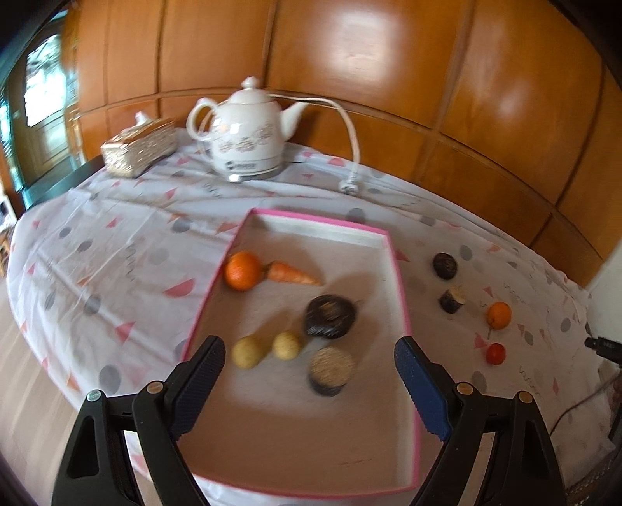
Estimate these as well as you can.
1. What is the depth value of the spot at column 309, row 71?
About 37.2 centimetres.
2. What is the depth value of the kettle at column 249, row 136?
About 35.7 centimetres.
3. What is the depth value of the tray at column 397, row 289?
About 24.7 centimetres.
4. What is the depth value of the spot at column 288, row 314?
About 23.5 centimetres.
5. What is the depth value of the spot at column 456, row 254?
About 37.1 centimetres.
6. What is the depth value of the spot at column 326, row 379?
About 16.9 centimetres.
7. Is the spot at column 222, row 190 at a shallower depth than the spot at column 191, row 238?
No.
